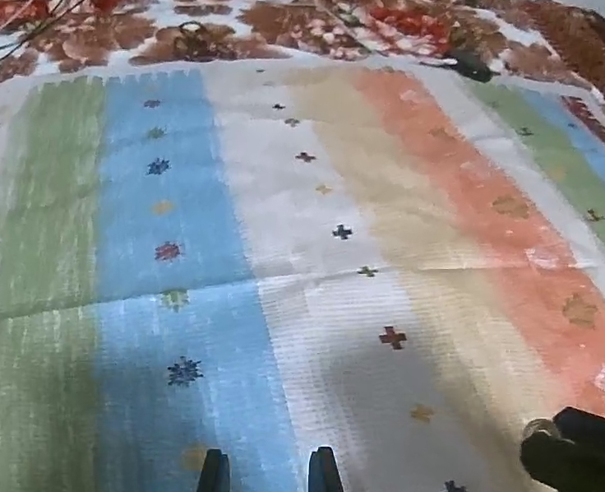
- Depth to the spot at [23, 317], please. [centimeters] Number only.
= 31.6
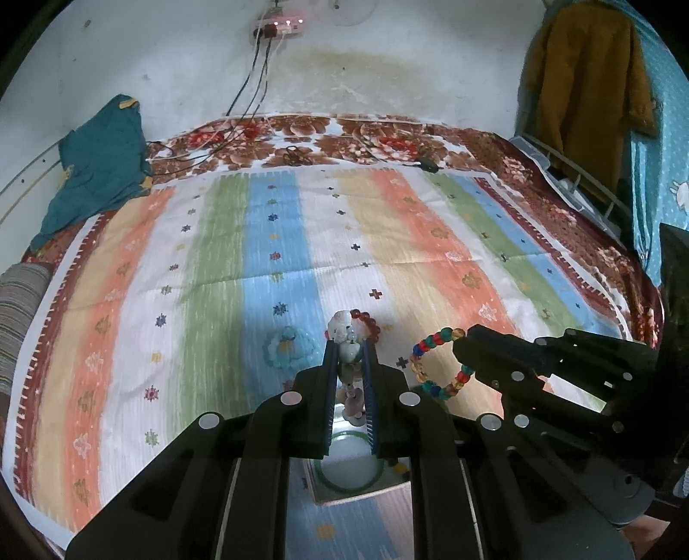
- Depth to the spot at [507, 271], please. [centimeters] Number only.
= 48.5
